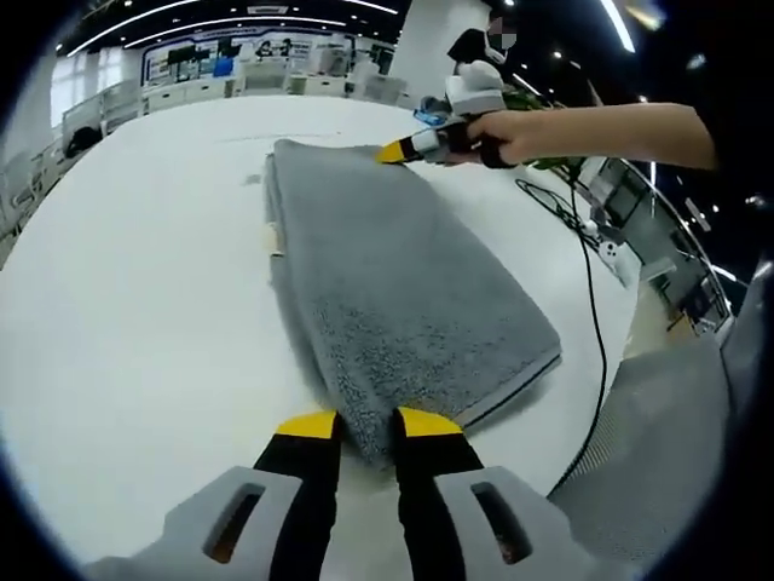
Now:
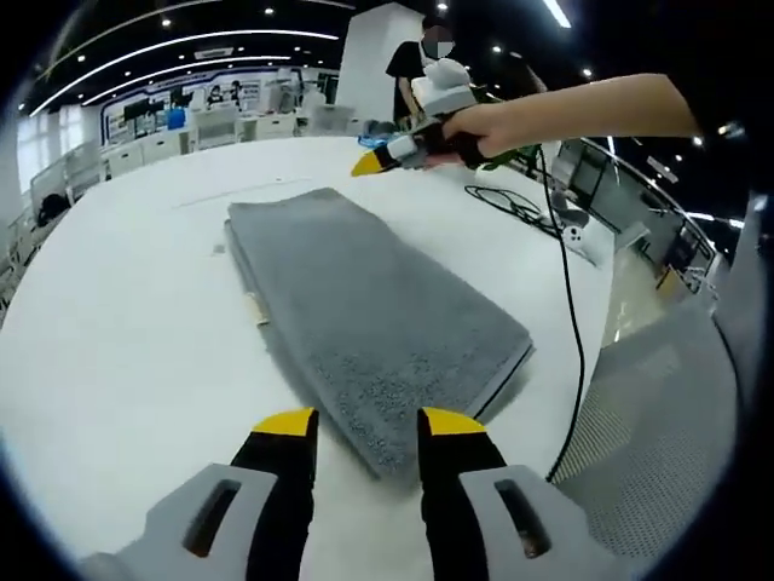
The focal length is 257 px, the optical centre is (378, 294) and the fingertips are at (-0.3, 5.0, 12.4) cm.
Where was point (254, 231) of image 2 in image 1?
[295, 169]
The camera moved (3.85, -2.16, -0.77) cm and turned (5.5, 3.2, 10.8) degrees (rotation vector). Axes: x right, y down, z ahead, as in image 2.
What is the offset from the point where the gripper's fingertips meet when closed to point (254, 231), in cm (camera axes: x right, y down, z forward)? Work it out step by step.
In image 1: (295, 169)
Lens distortion: too large to triangulate
Depth by eye: about 28.0 cm
Right of the camera: about -15.1 cm
Down from the camera: about -7.6 cm
Offset = (right, down, depth) - fingertips = (-15.1, -7.6, 28.0) - (-0.3, 5.0, 12.4) = (-14.8, -12.6, 15.6) cm
Would the fingertips close on that exact spot? no
